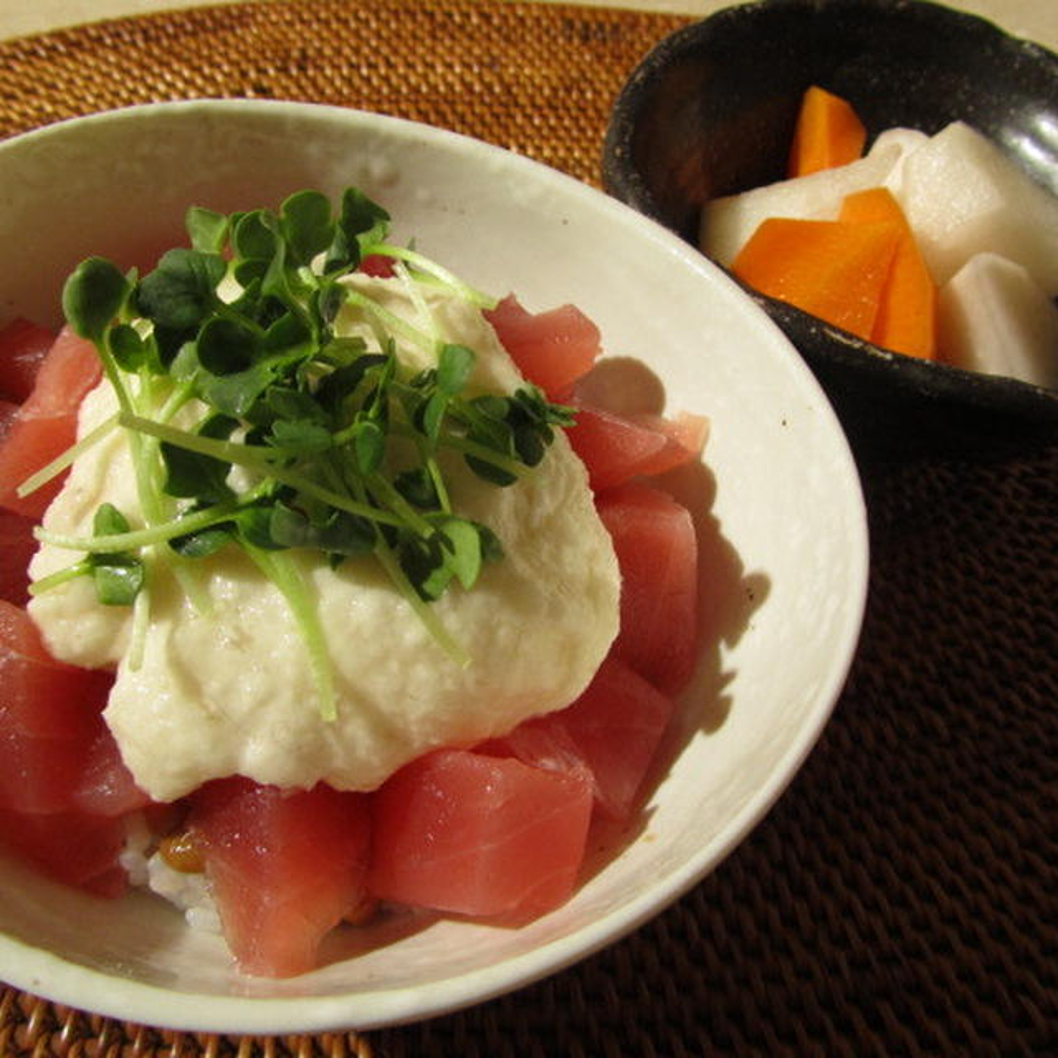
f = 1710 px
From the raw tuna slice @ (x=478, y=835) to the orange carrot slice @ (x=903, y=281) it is 162 mm.
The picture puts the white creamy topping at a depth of 213 mm.
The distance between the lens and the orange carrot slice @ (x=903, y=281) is 326 mm.
